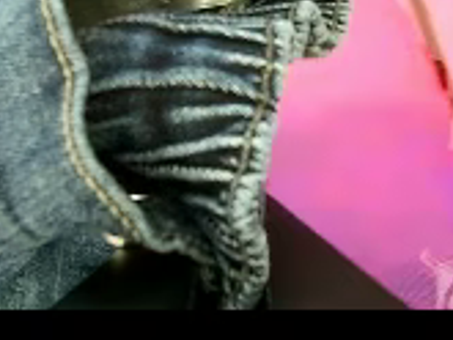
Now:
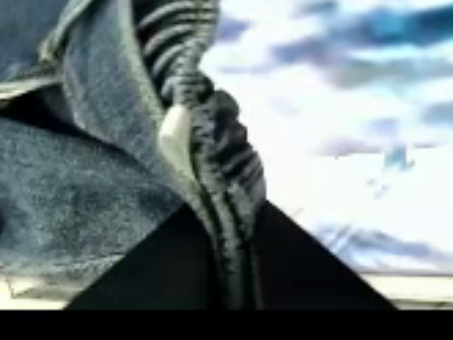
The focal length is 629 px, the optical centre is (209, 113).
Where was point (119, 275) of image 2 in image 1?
on the gripper
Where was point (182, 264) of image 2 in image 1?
on the gripper
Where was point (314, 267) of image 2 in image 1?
on the gripper
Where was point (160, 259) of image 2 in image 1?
on the gripper
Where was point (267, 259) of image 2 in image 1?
on the gripper
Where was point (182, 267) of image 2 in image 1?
on the gripper
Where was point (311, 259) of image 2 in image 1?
on the gripper
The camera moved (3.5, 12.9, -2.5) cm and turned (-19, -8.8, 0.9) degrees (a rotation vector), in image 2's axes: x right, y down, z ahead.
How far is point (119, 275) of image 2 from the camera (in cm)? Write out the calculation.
Match in image 1: it moves with the camera, so can't triangulate
Depth ≈ 11.3 cm
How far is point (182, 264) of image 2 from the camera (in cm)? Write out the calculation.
Match in image 1: it moves with the camera, so can't triangulate
Depth ≈ 11.7 cm
